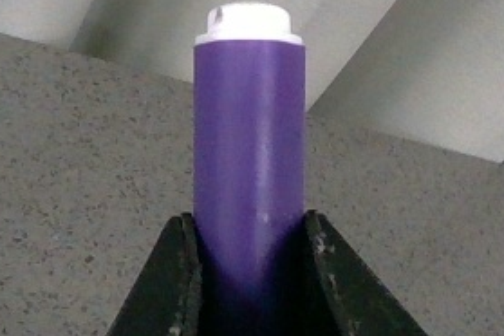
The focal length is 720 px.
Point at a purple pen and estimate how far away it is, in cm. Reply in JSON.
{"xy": [250, 55], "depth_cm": 9.3}
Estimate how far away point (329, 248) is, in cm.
9.0
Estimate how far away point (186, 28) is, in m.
0.41
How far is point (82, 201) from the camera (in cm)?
30.9
